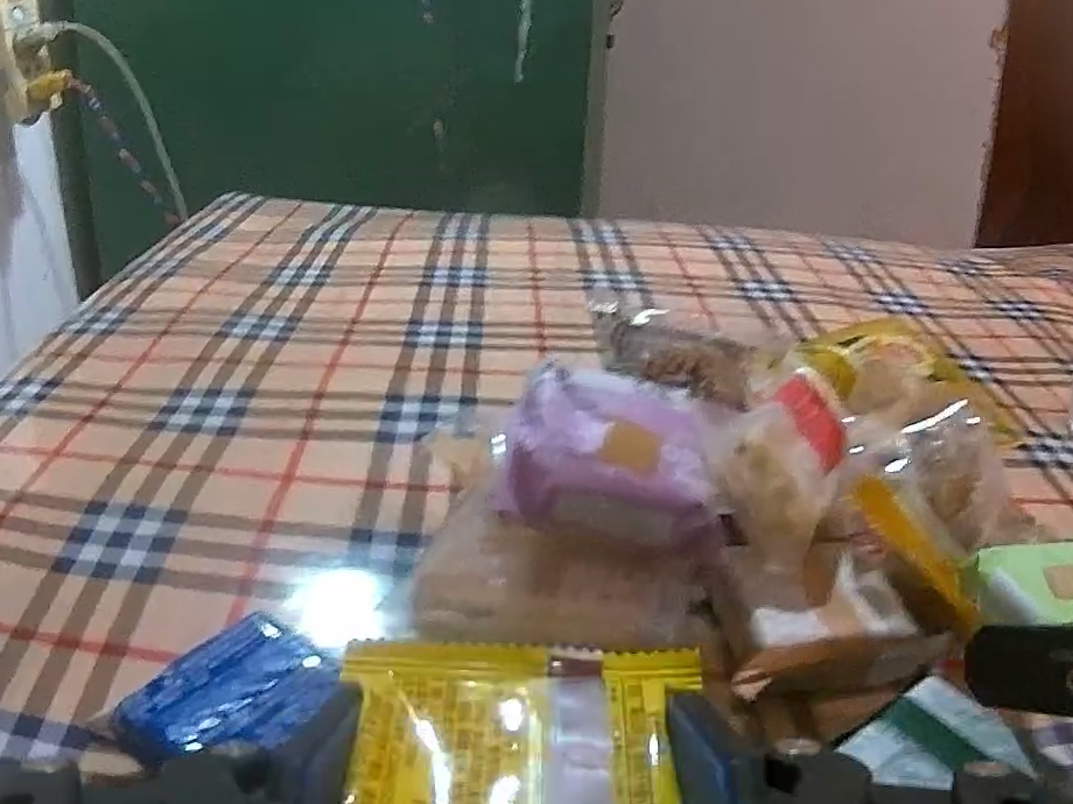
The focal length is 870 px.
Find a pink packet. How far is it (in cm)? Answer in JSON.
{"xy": [605, 455], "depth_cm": 21.1}
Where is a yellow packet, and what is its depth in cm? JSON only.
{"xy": [509, 787], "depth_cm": 12.4}
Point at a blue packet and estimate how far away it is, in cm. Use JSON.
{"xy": [256, 681], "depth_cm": 19.0}
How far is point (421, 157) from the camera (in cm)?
81.5
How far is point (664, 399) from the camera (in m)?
0.232
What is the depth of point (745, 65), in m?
1.435
